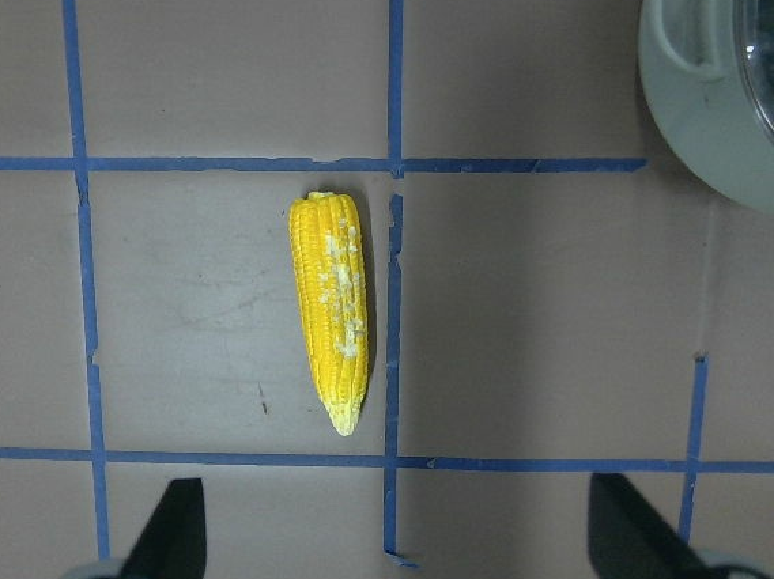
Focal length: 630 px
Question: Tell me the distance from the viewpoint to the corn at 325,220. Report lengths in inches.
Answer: About 17.7 in.

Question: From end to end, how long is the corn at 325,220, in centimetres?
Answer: Probably 18.7 cm.

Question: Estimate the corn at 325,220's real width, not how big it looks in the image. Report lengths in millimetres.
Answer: It's about 47 mm across.

